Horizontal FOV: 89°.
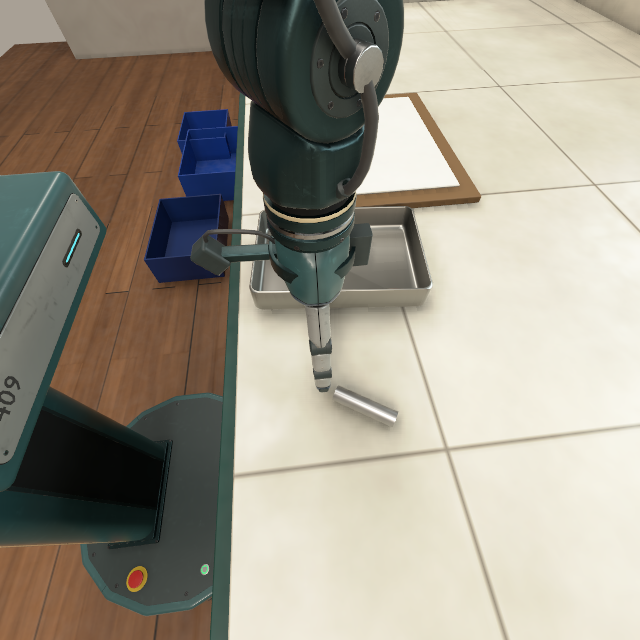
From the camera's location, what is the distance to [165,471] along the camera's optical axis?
88.1 centimetres

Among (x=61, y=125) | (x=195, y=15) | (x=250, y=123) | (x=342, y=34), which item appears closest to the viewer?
(x=342, y=34)

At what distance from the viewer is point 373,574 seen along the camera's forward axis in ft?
0.791

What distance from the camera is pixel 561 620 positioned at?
22.6 centimetres

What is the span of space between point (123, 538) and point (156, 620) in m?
0.411

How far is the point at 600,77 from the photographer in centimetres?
70.4

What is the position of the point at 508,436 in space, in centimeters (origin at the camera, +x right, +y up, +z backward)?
(17.2, -10.6, -29.4)

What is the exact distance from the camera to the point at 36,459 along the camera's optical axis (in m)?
0.486

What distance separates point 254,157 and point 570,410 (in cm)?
35.0

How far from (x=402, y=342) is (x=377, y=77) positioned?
26.2 cm

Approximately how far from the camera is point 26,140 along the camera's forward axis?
7.692 ft

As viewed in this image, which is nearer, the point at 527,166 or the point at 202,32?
the point at 527,166

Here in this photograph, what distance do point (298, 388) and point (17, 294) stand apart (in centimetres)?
24.2

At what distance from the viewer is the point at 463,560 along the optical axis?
0.803ft

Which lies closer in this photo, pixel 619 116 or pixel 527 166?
pixel 527 166

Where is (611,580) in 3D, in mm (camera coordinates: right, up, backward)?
(214, -192, -237)

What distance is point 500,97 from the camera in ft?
2.165

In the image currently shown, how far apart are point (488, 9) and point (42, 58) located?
4.303 metres

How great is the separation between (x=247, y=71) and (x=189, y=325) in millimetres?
1424

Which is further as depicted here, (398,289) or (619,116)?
(619,116)

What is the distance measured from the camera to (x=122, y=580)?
0.759 metres

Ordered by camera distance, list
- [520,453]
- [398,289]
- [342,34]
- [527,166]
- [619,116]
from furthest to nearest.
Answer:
[619,116] → [527,166] → [398,289] → [520,453] → [342,34]

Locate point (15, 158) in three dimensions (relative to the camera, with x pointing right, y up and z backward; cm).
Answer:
(-209.3, 111.0, -221.5)
